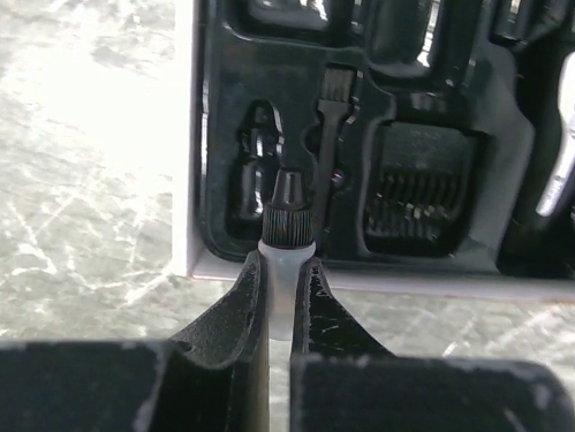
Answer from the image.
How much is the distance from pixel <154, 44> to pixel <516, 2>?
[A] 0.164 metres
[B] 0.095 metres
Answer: A
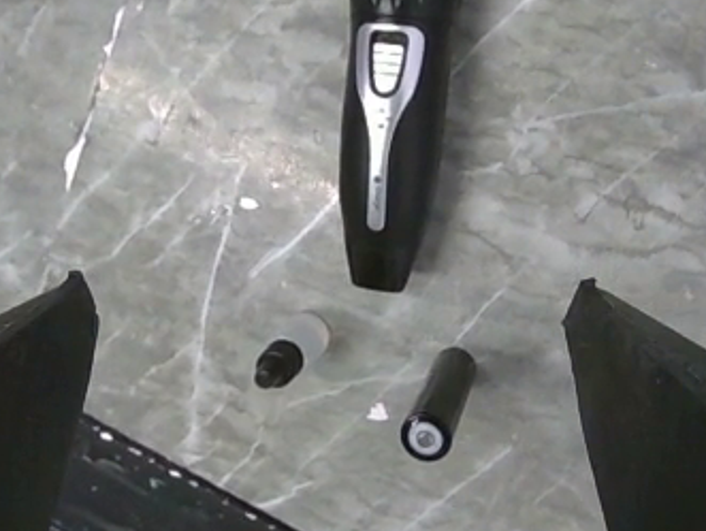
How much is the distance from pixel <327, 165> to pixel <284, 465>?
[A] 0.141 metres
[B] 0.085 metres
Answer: A
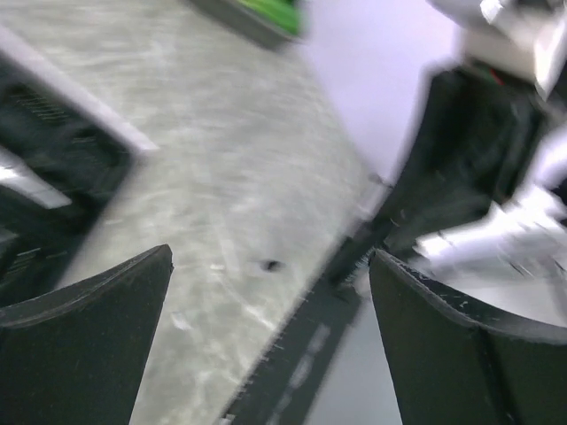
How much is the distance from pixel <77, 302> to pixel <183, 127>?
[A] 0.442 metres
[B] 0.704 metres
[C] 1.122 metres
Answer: A
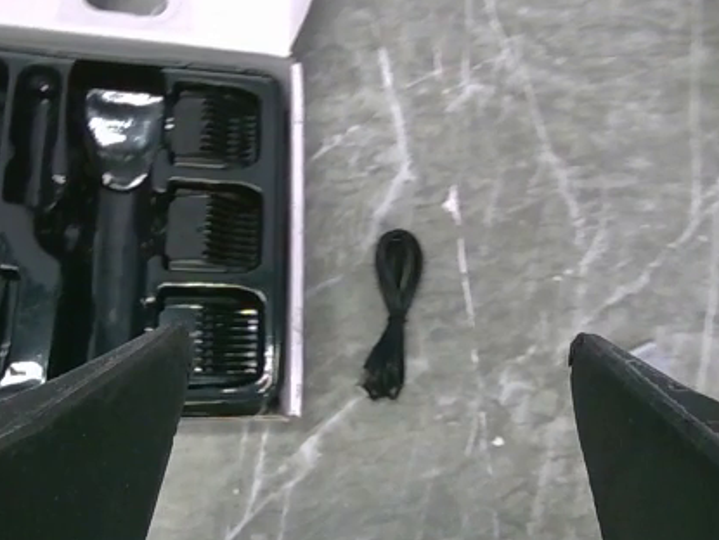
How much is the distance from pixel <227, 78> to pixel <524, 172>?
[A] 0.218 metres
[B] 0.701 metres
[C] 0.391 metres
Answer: A
